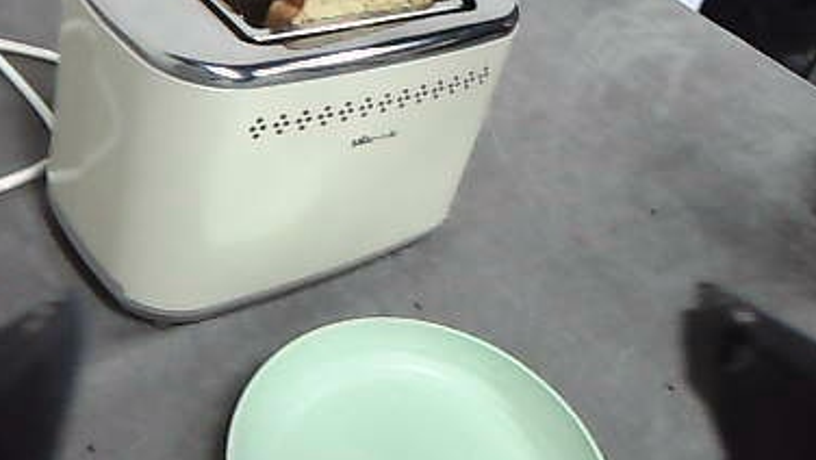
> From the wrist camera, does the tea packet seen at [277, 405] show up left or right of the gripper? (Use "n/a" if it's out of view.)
n/a
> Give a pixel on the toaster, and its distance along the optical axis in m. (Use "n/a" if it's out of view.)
[268, 118], 0.477 meters
